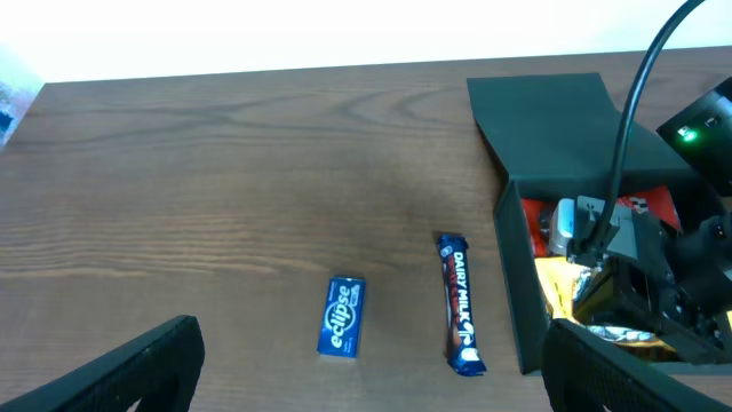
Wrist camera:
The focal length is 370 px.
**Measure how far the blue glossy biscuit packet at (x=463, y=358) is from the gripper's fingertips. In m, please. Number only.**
0.293

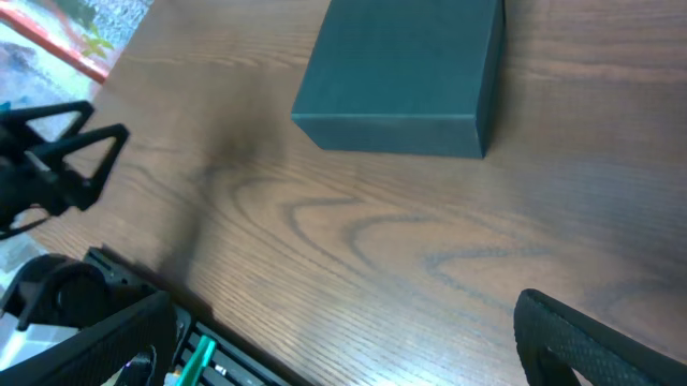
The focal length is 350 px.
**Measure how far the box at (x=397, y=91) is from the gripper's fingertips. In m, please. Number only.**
0.286

